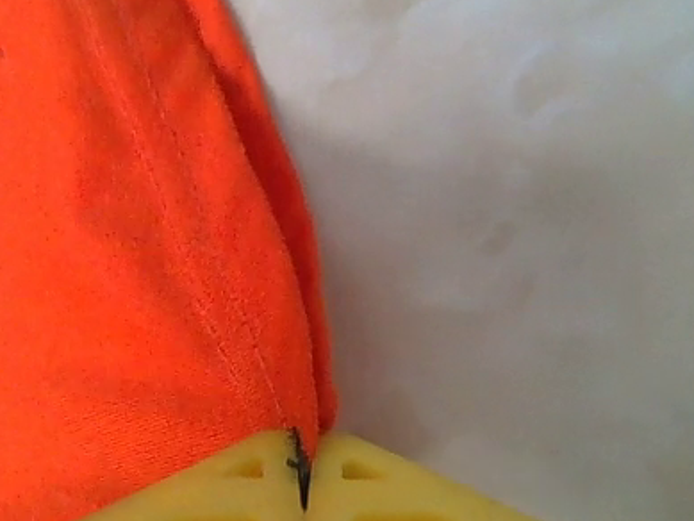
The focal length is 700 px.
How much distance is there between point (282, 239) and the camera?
0.12m

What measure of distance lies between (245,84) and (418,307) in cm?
4.8

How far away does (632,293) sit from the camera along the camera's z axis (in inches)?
4.16

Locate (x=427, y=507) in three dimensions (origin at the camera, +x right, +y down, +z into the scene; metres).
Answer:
(0.008, 0.025, 0.074)

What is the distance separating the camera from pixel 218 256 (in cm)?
11.8

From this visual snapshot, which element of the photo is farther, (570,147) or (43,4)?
(43,4)

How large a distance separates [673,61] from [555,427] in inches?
2.24

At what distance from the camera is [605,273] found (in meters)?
0.11

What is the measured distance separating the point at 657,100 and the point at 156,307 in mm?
88

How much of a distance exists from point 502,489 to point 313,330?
0.04 metres

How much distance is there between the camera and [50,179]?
0.13m

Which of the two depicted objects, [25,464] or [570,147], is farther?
[25,464]

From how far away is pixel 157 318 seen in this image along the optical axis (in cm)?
12.4

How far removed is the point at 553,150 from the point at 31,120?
0.10 meters

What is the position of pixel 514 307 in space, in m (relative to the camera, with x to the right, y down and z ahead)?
(0.026, 0.007, 0.110)

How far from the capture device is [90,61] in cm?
12.4

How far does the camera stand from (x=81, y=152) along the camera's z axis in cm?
12.7

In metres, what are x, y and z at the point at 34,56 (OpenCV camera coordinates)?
(-0.060, -0.039, 0.129)

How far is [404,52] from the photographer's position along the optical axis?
0.11 m

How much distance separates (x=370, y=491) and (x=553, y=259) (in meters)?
0.05
